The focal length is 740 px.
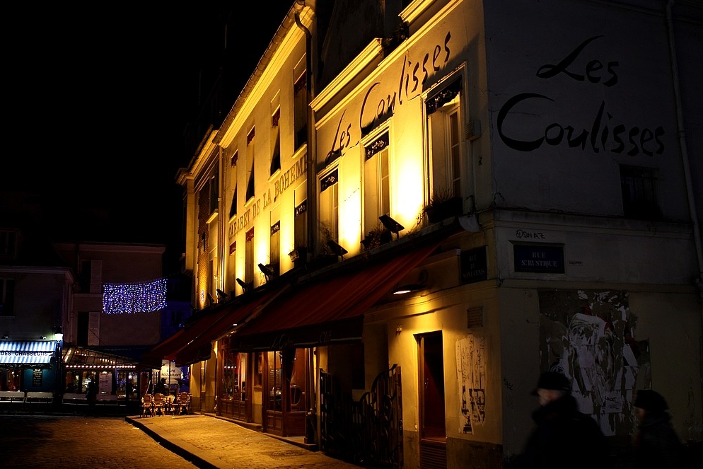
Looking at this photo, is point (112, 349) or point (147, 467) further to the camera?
point (112, 349)

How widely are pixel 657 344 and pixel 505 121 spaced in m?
3.75

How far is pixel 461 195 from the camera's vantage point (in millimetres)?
10594

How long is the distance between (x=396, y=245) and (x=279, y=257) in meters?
8.76

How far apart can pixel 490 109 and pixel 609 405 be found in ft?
13.9

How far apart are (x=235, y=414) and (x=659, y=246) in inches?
643

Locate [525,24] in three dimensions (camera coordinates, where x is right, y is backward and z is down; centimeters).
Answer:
(244, -1034, -295)

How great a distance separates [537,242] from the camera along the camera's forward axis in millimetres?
9742

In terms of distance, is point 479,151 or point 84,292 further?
point 84,292

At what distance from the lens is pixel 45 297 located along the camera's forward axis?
40.4 metres

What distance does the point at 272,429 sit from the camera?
757 inches

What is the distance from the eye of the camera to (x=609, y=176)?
10.5 m

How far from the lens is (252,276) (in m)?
23.3

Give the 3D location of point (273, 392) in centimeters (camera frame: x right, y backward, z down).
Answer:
(-209, -1970, 422)

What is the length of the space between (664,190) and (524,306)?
320cm

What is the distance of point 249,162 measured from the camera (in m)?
24.2

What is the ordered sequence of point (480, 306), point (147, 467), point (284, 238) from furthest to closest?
point (284, 238), point (147, 467), point (480, 306)

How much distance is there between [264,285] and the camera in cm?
1984

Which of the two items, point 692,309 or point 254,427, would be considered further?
point 254,427

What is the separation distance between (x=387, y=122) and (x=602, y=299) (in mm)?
5068

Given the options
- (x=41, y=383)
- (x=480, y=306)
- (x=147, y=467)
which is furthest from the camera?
(x=41, y=383)

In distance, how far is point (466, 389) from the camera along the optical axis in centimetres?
1009

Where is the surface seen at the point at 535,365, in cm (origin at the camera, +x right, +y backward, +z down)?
(236, -941, 167)
